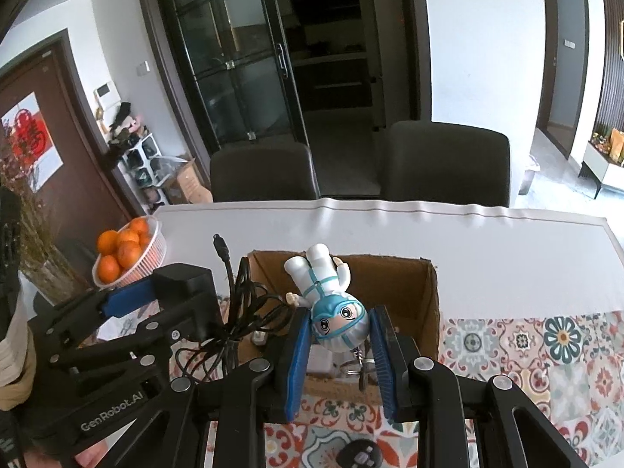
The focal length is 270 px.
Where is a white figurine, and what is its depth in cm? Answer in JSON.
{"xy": [339, 315], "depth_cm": 10.9}
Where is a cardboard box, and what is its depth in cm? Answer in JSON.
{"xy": [401, 284], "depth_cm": 33.0}
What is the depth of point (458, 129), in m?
0.629
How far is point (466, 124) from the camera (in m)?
1.149
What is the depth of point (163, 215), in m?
0.741
